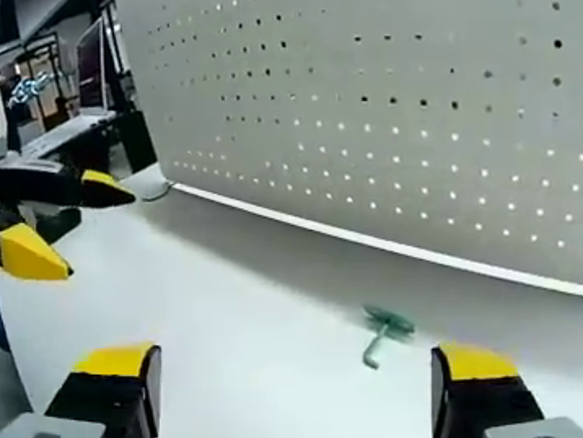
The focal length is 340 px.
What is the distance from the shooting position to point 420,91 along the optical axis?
23.7cm

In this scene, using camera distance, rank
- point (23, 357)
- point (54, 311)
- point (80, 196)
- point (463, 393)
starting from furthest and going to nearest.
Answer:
point (54, 311) > point (23, 357) > point (80, 196) > point (463, 393)

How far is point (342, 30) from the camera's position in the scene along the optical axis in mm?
246

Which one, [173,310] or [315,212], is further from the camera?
[315,212]

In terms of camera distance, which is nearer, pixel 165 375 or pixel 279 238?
pixel 165 375

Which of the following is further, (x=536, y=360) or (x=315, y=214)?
(x=315, y=214)

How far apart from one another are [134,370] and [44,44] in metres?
5.106

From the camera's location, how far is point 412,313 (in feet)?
0.877

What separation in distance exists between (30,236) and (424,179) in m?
0.291

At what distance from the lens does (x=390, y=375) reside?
8.82 inches

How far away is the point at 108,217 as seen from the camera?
0.516m

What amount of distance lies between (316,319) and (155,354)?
0.200 meters

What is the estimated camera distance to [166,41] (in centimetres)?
38.2

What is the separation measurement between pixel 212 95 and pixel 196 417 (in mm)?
338

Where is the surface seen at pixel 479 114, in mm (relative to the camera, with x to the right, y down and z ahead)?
(138, -74, 217)

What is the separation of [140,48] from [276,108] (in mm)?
262

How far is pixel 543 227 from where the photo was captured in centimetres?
22.6

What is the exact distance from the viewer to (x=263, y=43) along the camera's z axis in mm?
300

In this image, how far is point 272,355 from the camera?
25.8 cm

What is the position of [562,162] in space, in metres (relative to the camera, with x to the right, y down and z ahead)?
(0.197, -0.036, 0.191)

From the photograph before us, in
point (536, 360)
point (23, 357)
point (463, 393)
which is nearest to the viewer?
point (463, 393)

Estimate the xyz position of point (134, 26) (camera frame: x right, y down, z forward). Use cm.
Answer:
(-23.2, -27.6, 40.9)

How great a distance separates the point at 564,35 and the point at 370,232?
0.257 metres
